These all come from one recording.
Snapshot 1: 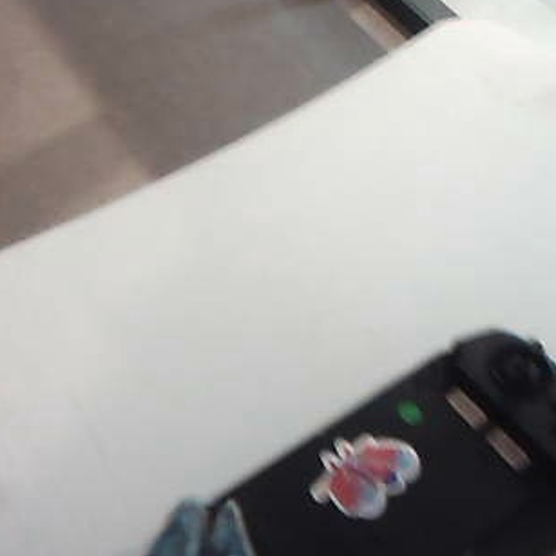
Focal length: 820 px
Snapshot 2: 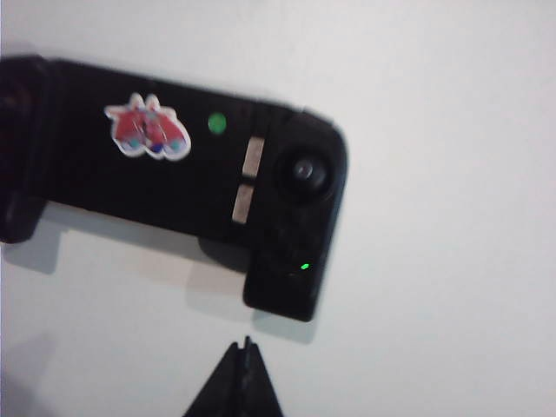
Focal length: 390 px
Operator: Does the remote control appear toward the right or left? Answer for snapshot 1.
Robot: right
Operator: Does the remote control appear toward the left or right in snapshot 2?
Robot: left
